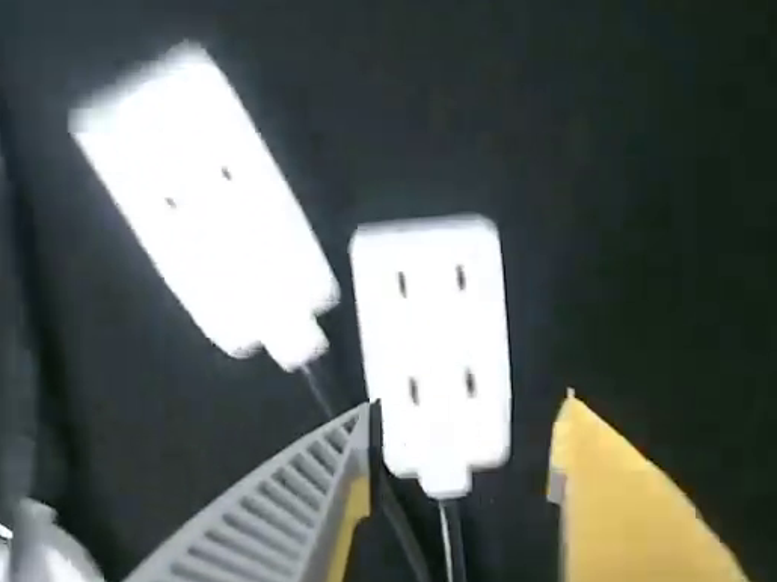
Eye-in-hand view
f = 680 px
> In terms of the image's left and right, which way does the white outlet socket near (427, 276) go to reach the black cloth near (682, 145)?
right
> To place the white outlet socket at the black cloth near (682, 145), would a person move it down or up in the picture?
up
> Can you confirm whether the white outlet socket is narrower than 8 centimeters? (Y/N)
Y
